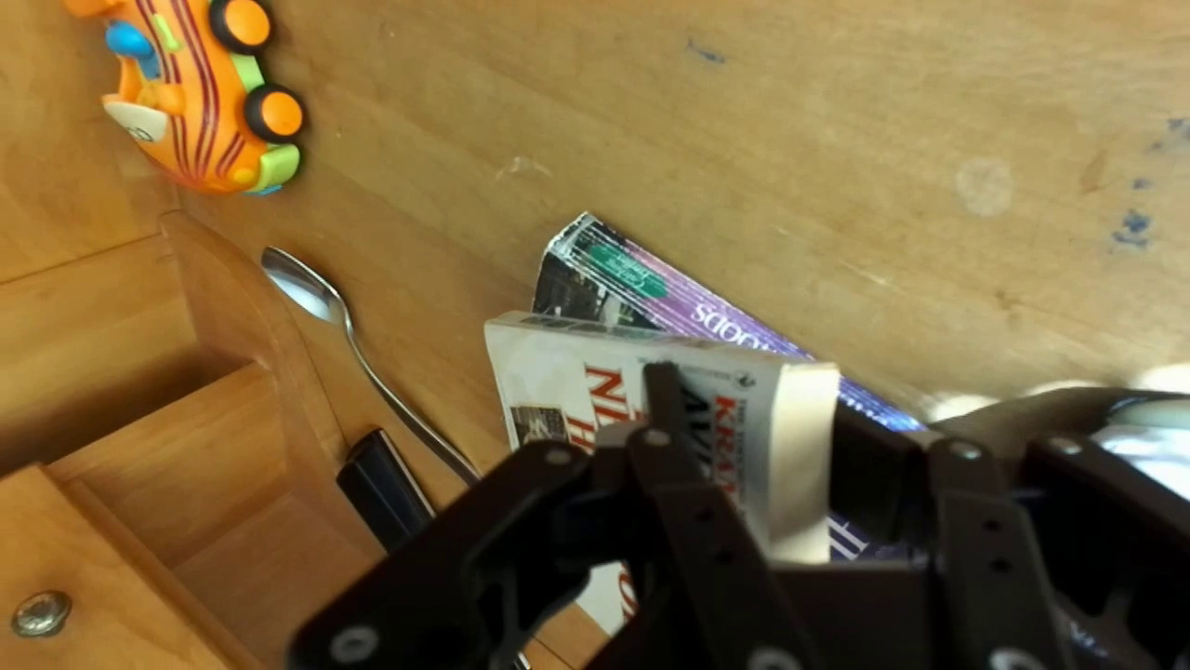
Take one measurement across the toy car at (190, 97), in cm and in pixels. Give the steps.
Actual size ≈ 10.1 cm
Opposite edges: (103, 97), (299, 97)
Size in the image = 299 - 103 = 196 px
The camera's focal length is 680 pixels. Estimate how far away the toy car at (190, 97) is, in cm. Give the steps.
Depth = focal length · actual size / size in the image = 680 · 10.1 / 196 = 35.0 cm
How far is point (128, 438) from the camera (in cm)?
43.0
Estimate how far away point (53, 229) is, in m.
0.437
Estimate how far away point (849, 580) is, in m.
0.093
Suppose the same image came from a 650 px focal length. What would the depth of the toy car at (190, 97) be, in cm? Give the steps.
Depth = focal length · actual size / size in the image = 650 · 10.1 / 196 = 33.5 cm
